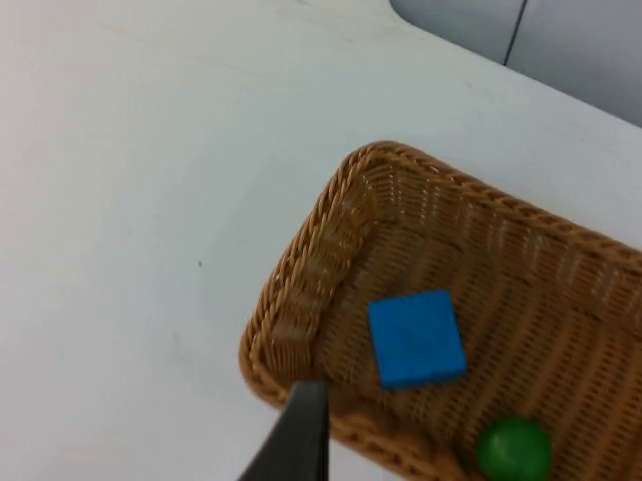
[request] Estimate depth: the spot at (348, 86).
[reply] 51.2 cm
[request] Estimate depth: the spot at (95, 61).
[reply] 54.0 cm
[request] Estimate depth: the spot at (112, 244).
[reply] 47.4 cm
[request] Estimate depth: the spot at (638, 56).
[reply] 47.2 cm
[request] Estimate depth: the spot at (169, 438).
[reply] 41.7 cm
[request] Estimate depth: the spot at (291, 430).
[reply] 9.2 cm
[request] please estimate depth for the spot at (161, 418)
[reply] 42.2 cm
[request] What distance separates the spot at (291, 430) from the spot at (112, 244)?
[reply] 41.4 cm
